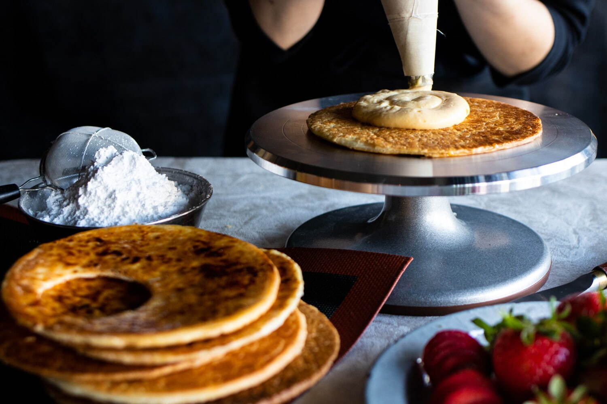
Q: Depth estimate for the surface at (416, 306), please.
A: 0.685 meters
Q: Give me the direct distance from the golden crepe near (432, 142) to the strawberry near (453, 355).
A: 0.204 meters
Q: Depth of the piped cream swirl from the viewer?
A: 0.737 meters
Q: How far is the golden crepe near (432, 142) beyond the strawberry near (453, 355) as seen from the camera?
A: 0.145 meters
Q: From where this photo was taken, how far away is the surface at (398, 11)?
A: 0.784 meters
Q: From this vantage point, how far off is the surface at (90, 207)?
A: 0.720 meters
